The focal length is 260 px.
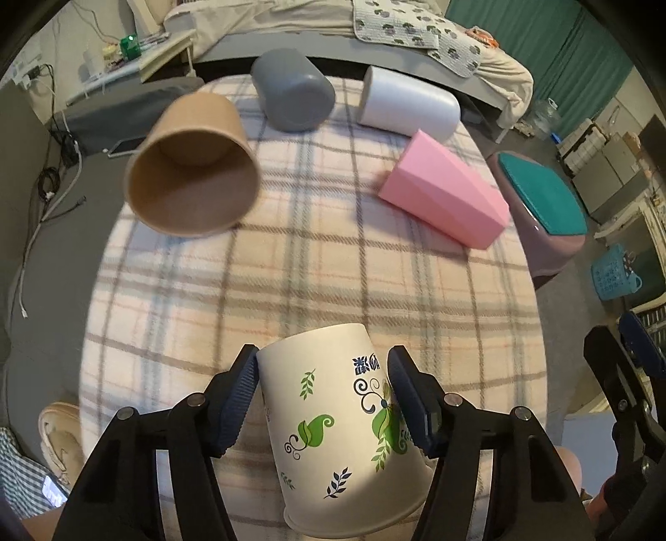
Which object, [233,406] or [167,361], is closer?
[233,406]

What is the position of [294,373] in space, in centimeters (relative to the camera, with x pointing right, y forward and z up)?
(-1.1, 9.5, -3.4)

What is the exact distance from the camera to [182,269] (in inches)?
6.37

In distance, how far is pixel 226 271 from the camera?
0.17m

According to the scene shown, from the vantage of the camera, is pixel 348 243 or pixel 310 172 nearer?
pixel 348 243

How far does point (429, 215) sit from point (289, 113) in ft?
0.52

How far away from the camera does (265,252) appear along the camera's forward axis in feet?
0.57

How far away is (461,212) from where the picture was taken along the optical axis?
0.530ft

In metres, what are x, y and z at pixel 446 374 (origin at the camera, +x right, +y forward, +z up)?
(0.086, 0.156, -0.063)

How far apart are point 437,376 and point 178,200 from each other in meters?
0.23

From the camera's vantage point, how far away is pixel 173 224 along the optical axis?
16.1 centimetres

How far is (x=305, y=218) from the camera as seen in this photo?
188 millimetres

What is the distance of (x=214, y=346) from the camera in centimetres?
14.6

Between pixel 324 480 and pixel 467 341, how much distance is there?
0.15 m

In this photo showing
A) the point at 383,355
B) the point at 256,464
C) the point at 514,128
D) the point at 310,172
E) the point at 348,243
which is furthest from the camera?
the point at 514,128

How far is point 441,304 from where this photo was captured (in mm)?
175

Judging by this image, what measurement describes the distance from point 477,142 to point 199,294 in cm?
165.3

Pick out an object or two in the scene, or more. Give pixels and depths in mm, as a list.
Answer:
- plaid-covered table (291, 271): 171 mm
- printed paper cup (337, 429): 81 mm
